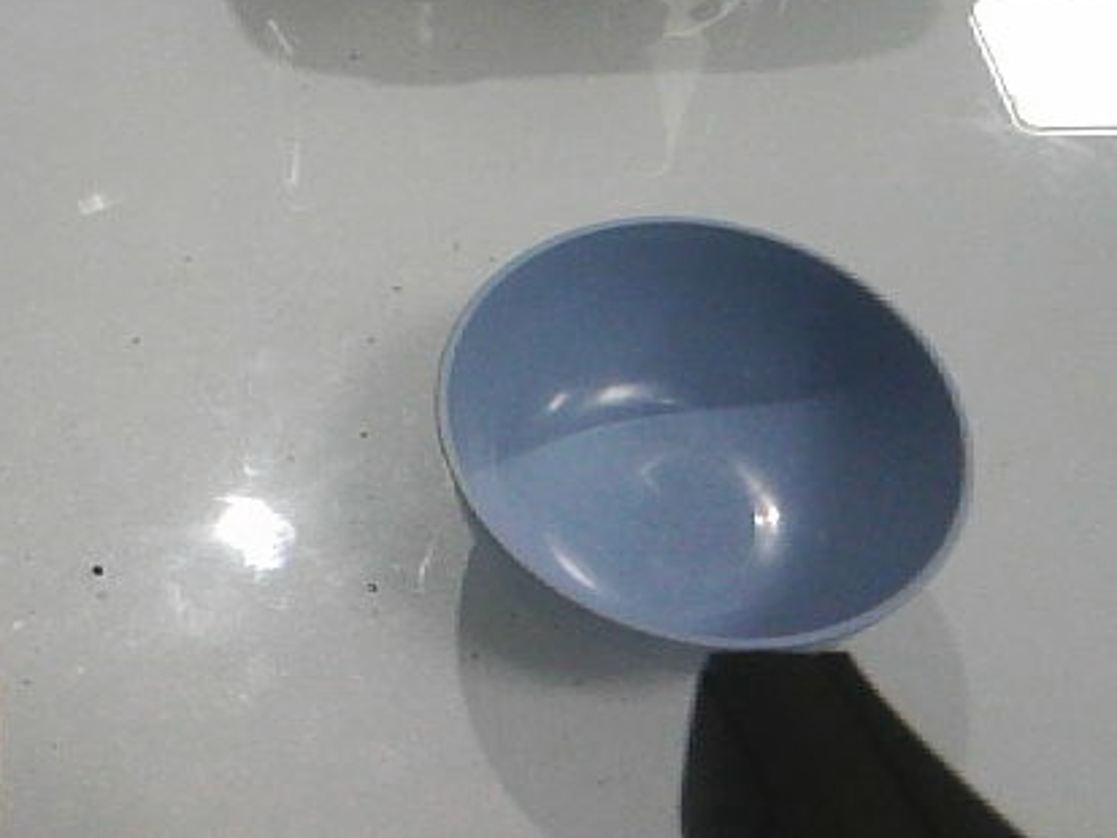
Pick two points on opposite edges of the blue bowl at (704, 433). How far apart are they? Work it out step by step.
Actual size ~ 13.2 cm
Edge pixels: (441, 362), (965, 505)
Size in the image = sqrt((965 - 441)**2 + (505 - 362)**2) = 543 px
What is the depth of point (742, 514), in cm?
38.3
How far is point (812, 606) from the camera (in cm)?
34.3
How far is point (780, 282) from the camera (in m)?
0.380
